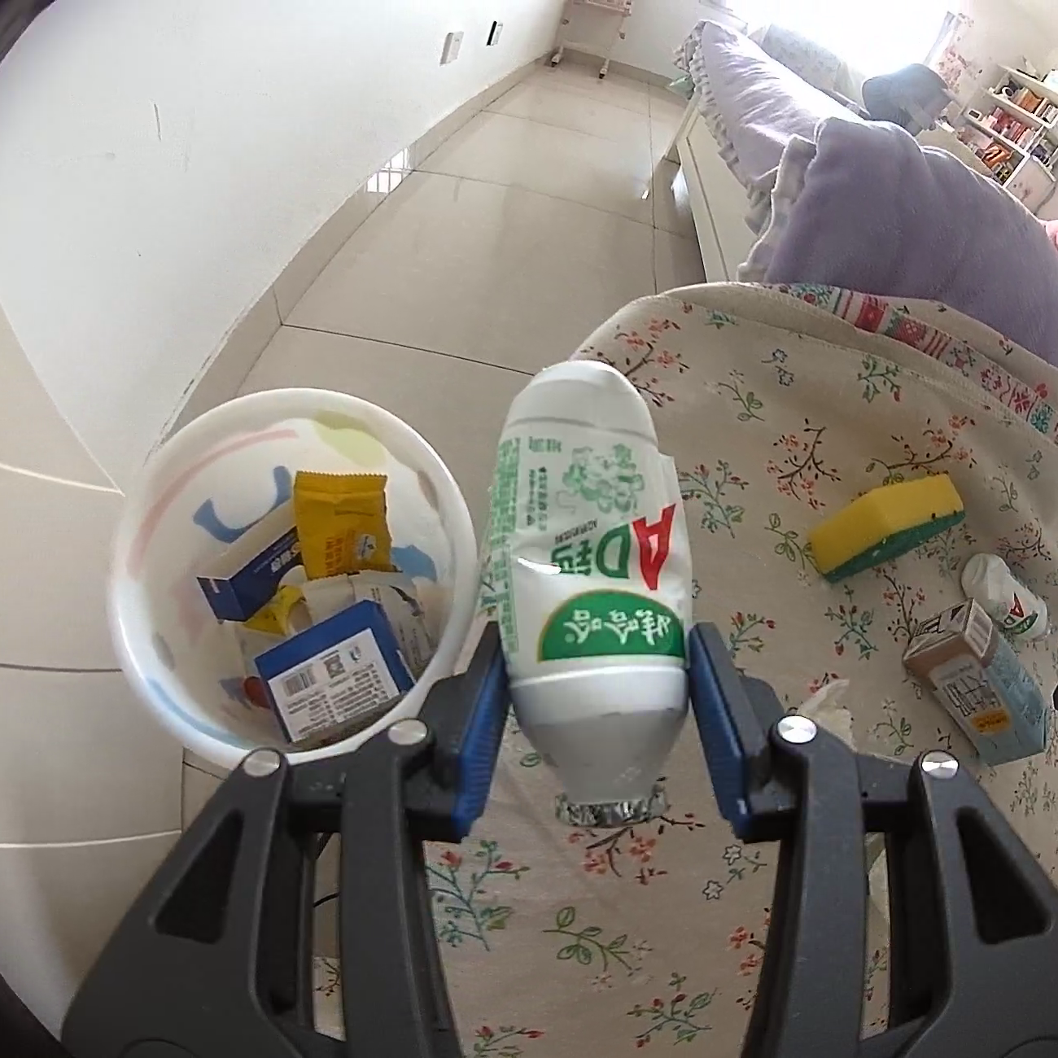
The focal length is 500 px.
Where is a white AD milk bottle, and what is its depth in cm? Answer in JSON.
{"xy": [588, 553], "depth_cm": 11.1}
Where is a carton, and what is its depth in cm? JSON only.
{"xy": [979, 692], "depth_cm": 21.0}
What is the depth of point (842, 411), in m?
0.274
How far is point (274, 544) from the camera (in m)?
0.258
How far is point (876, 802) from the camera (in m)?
0.062
